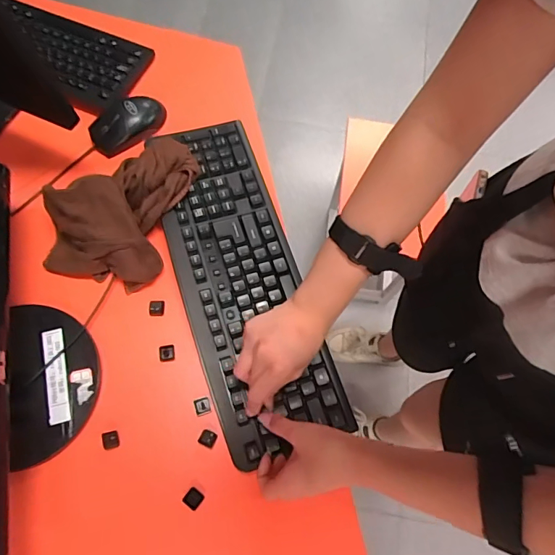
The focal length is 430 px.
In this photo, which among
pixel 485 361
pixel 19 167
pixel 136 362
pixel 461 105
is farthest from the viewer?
pixel 19 167

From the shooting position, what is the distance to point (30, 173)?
601 millimetres

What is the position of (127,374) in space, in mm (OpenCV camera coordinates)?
(-173, 112, 491)

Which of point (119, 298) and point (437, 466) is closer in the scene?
point (437, 466)

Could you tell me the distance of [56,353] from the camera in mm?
493

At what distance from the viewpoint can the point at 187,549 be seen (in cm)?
48.4

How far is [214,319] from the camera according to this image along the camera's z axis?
49.4cm

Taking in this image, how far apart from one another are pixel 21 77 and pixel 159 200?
0.654 ft

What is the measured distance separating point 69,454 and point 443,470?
385mm

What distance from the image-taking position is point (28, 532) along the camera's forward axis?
1.461 ft

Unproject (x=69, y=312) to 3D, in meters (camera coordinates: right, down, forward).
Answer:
(-0.253, 0.043, 0.519)

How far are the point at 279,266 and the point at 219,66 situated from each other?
13.84 inches

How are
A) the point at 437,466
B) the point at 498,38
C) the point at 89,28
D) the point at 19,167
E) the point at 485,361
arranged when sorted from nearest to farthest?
the point at 498,38, the point at 437,466, the point at 485,361, the point at 19,167, the point at 89,28

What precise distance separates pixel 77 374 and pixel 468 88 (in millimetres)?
475

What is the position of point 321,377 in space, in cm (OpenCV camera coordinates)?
(4.9, 11.3, 47.9)

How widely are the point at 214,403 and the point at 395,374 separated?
3.203 feet

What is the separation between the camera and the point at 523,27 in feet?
0.799

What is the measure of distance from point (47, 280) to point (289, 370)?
1.103 ft

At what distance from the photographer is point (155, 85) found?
2.139 ft

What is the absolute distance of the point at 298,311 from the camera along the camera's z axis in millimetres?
426

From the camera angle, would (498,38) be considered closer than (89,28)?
Yes

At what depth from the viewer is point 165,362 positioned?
501 millimetres

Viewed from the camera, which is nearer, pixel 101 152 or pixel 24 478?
pixel 24 478
